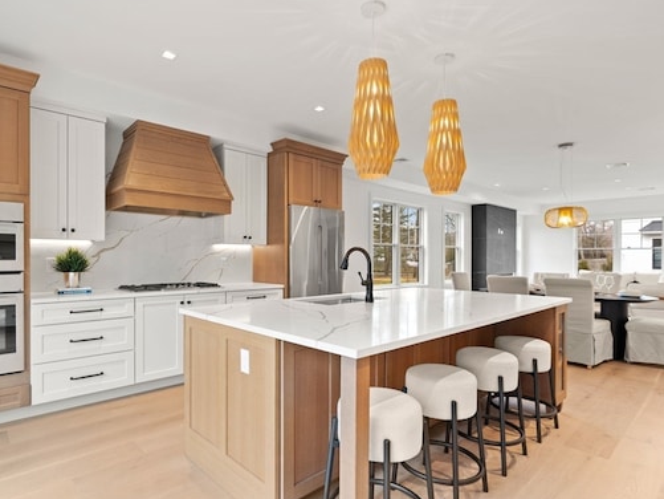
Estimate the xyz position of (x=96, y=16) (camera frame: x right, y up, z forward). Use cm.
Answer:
(-144, 141, 240)

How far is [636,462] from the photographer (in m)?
2.50

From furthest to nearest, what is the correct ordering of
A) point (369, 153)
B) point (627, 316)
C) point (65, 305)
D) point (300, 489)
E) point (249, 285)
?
point (627, 316)
point (249, 285)
point (65, 305)
point (369, 153)
point (300, 489)

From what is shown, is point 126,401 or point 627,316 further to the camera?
point 627,316

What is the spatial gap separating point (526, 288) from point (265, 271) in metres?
3.05

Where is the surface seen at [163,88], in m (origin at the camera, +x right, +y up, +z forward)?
(-1.46, 1.39, 3.46)

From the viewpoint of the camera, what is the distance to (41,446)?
239cm

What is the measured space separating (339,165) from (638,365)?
4020mm

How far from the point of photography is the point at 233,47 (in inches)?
111

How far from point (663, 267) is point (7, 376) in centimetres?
1149

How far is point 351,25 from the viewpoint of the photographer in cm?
258

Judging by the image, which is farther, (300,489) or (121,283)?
(121,283)

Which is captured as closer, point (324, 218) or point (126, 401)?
point (126, 401)

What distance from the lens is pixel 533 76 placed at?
341 cm

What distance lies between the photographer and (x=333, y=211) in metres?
4.99

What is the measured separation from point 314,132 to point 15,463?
3.99 m

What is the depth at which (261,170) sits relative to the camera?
181 inches

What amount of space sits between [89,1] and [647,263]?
1117 cm

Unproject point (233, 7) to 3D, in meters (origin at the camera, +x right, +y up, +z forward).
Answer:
(-0.58, 1.40, 2.37)

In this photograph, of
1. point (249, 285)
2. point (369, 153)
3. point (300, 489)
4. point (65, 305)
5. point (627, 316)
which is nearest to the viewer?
point (300, 489)

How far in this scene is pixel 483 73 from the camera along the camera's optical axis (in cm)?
333

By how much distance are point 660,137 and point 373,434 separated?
550cm

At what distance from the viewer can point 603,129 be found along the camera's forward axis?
4816 mm
